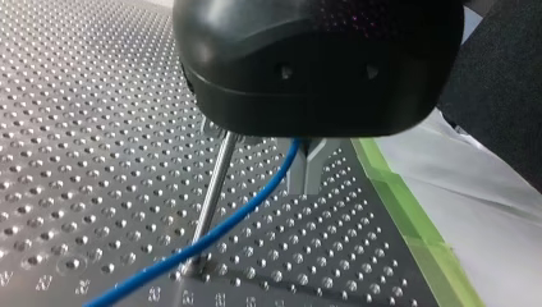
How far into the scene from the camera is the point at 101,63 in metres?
0.47

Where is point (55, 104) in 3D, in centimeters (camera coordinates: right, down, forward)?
(-20.6, -5.7, 36.5)

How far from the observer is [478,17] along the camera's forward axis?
43.03 inches

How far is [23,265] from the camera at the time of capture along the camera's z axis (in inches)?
8.71

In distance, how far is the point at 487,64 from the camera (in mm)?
775

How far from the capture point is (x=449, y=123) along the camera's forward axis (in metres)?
0.84

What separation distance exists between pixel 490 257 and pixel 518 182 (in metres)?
0.31

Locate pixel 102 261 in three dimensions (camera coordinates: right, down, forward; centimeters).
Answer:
(-10.6, 5.9, 24.0)

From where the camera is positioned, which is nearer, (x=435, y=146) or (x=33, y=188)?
(x=33, y=188)

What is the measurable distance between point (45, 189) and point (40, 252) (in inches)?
2.32

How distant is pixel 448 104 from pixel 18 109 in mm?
788

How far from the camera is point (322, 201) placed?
378 millimetres

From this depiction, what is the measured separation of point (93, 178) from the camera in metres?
0.30

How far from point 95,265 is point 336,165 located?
0.28 meters

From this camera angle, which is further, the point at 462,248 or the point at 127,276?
the point at 462,248

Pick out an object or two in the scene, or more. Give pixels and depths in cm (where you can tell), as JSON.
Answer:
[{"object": "blue cable", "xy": [243, 211]}, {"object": "plain post", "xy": [214, 186], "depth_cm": 22.0}]

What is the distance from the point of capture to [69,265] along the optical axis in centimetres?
23.1

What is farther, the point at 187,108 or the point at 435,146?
the point at 435,146
